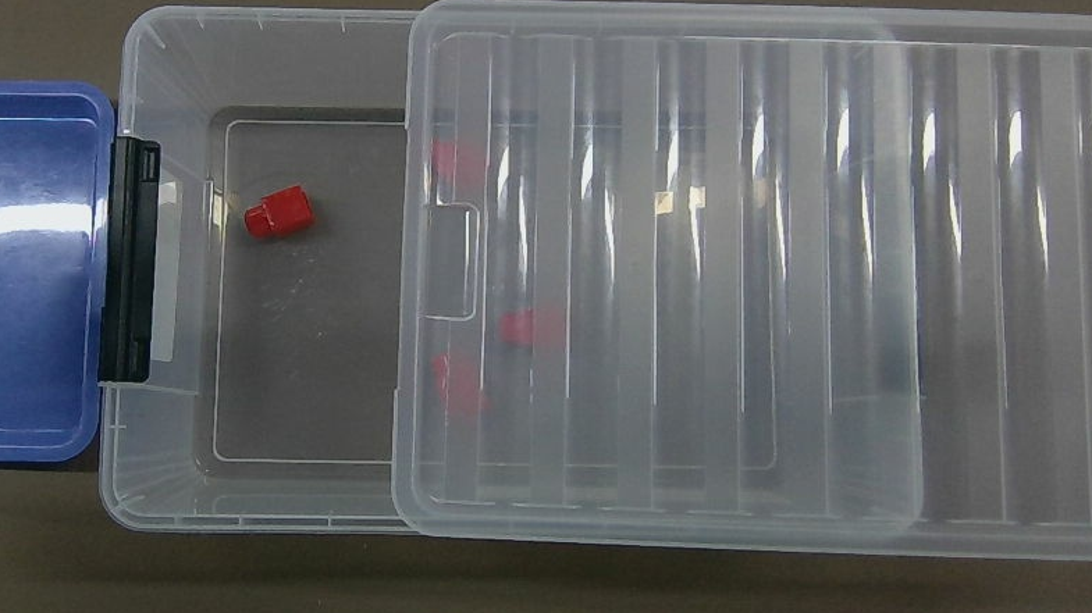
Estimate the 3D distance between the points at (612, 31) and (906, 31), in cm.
21.4
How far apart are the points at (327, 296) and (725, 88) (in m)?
0.377
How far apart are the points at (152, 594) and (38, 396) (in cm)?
20.0
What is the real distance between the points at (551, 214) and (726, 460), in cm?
21.2
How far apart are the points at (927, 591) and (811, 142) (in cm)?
41.9
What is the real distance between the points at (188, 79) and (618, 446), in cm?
49.3
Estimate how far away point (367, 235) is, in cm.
86.2
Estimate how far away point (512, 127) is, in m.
0.828
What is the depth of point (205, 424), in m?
0.840
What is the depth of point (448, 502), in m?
0.667
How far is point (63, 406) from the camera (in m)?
0.839
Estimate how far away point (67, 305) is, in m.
0.848
